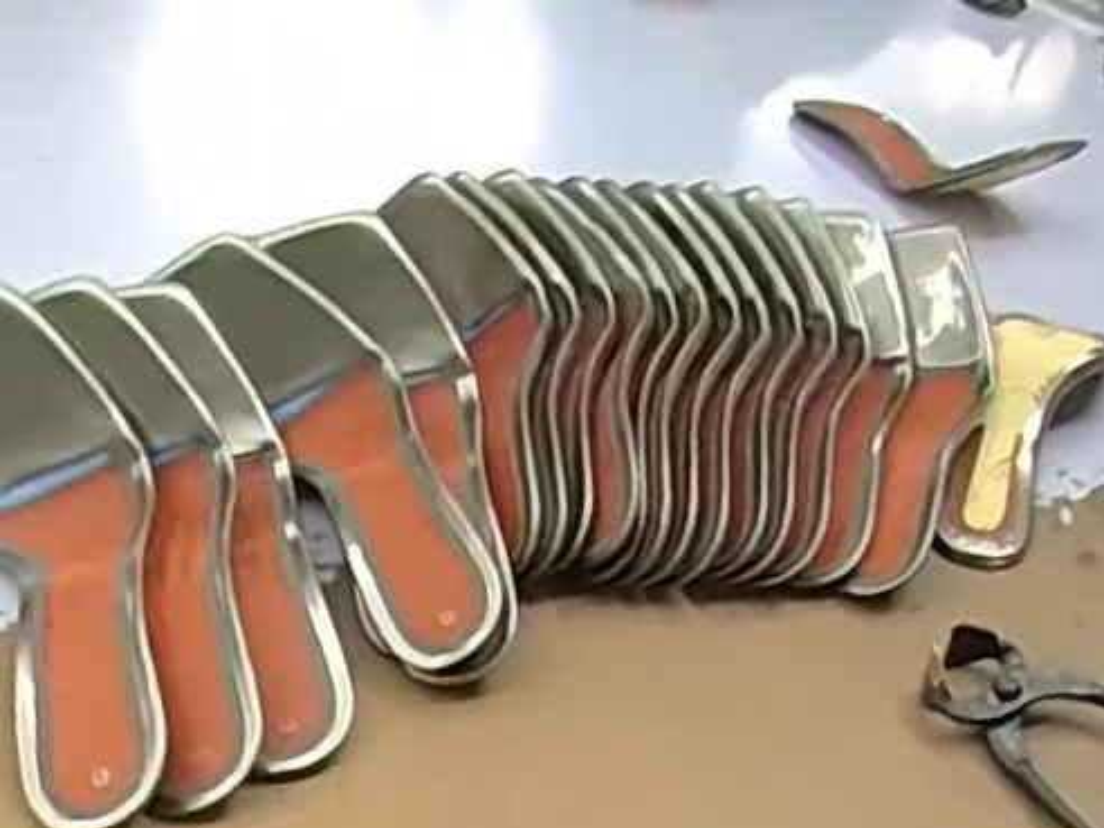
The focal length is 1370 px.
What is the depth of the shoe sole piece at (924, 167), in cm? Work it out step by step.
Endpoints: (791, 106), (1080, 153)
Actual span ~ 21.0 cm
Apparent span = sqrt((1080 - 791)**2 + (153 - 106)**2) = 293 px
Depth = focal length * actual span / apparent span = 1370 * 21.0 / 293 = 98.2 cm
